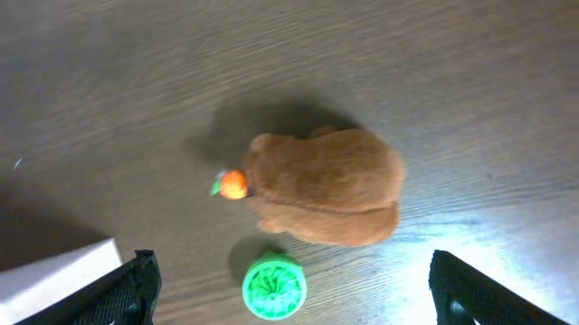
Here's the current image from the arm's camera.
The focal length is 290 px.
[INFO] gripper opening for the brown plush toy: 10 cm.
